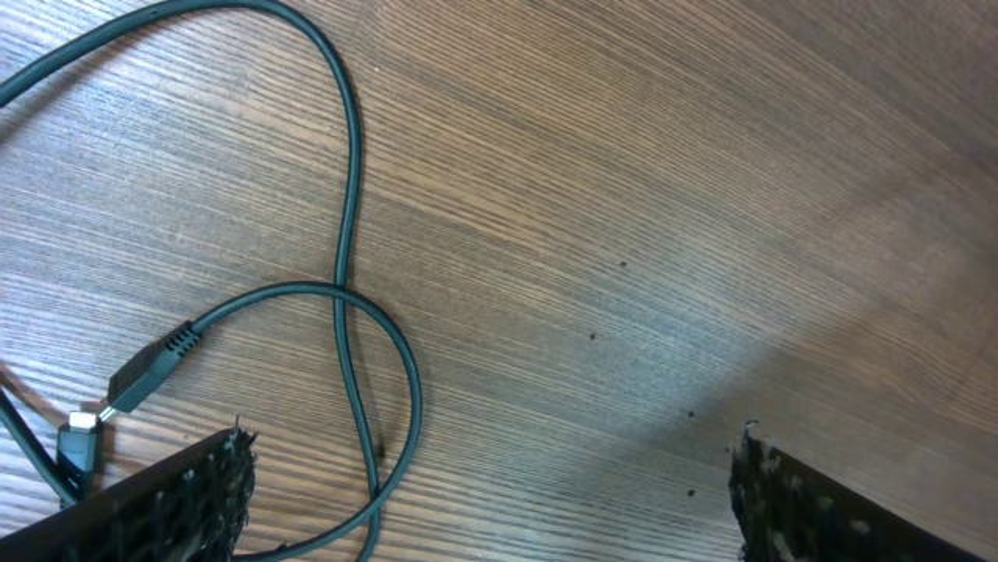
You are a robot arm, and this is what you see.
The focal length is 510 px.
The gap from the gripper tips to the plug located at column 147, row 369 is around 183 millimetres.
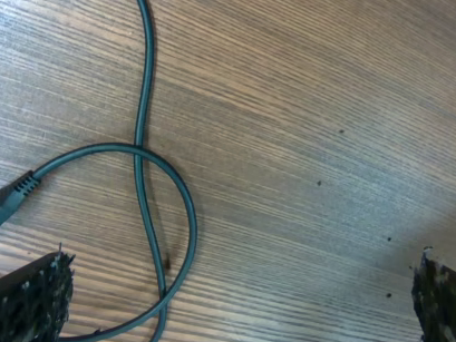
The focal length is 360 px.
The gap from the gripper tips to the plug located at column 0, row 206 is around 181 millimetres.
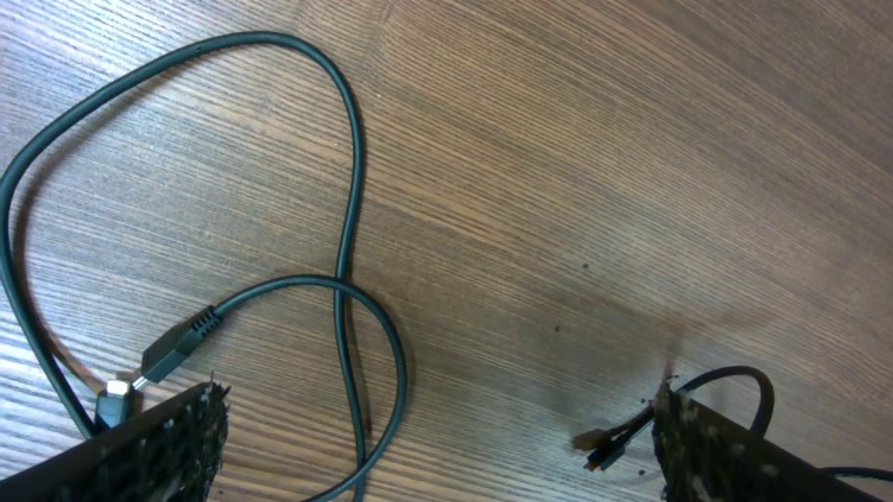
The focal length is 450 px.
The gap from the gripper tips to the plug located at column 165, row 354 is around 182 millimetres.
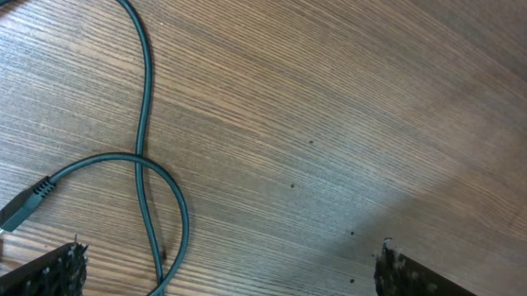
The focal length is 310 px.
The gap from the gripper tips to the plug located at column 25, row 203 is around 181 millimetres.
